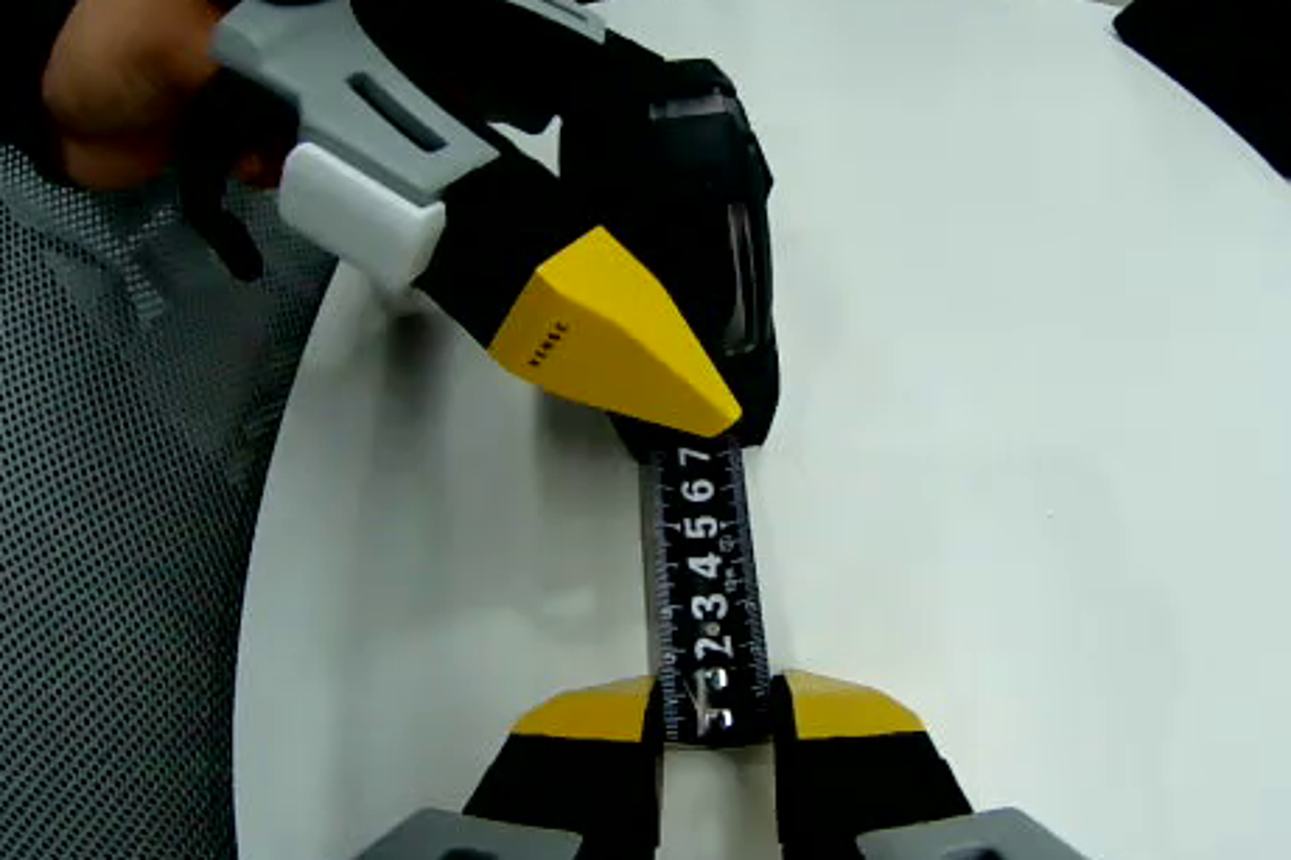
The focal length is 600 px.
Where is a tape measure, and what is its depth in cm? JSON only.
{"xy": [712, 662], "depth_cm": 11.4}
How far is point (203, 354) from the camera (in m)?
0.175
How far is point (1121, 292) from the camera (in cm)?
18.1
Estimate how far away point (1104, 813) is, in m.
0.091
